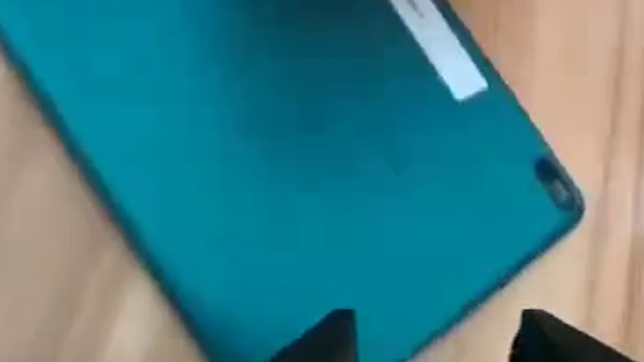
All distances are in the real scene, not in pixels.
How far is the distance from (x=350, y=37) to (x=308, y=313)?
7.7 centimetres

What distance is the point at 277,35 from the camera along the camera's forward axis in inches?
6.30

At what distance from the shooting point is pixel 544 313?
0.098 m

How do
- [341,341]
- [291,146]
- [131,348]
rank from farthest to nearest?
[291,146] → [131,348] → [341,341]

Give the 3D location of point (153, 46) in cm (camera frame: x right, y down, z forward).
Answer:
(-3.9, -3.2, 14.9)

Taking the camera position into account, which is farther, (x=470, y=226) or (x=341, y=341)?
(x=470, y=226)

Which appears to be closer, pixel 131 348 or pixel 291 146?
pixel 131 348

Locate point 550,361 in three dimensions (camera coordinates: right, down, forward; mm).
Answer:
(34, 27, 82)

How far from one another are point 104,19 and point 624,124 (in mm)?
160

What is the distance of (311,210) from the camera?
14.5 centimetres

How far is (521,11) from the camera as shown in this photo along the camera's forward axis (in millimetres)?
195

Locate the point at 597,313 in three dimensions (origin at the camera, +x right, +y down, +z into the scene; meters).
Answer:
(0.081, 0.039, 0.162)

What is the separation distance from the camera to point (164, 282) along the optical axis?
0.131 metres

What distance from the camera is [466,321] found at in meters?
0.150

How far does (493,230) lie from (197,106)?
0.083 m

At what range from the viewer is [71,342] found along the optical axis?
4.90 inches

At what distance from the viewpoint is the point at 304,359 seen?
0.080 meters

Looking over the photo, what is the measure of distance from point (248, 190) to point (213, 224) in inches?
0.47

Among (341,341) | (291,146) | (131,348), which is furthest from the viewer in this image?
(291,146)

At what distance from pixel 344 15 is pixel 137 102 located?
0.062 m

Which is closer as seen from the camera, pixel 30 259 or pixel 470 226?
pixel 30 259

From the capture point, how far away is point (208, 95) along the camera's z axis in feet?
0.487

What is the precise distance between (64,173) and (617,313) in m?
0.152
